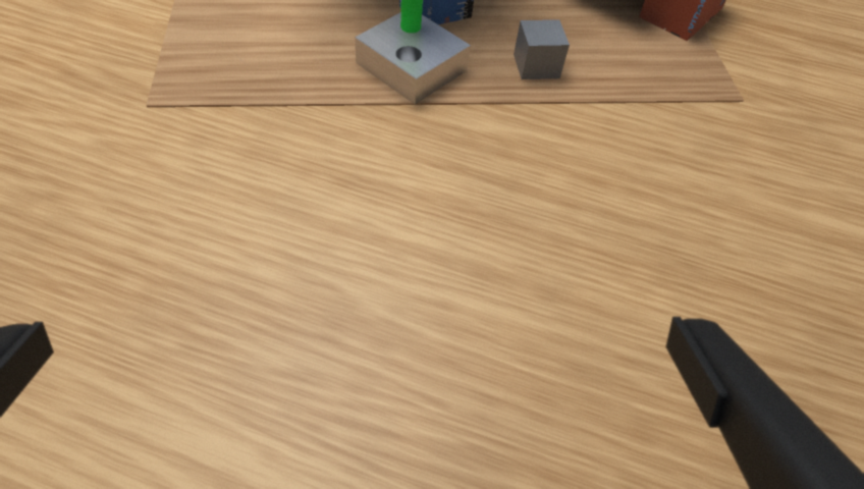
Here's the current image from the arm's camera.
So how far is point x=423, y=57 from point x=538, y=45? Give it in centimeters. 8.0 cm
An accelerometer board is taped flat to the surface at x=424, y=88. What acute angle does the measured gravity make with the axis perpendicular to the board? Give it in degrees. 90 degrees
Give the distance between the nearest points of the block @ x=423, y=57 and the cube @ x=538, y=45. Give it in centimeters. 3.8 cm
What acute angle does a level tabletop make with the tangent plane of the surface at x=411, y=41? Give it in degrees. 1 degree
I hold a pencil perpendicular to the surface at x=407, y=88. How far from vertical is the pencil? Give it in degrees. 90 degrees
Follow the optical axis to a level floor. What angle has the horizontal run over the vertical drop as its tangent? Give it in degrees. 36 degrees
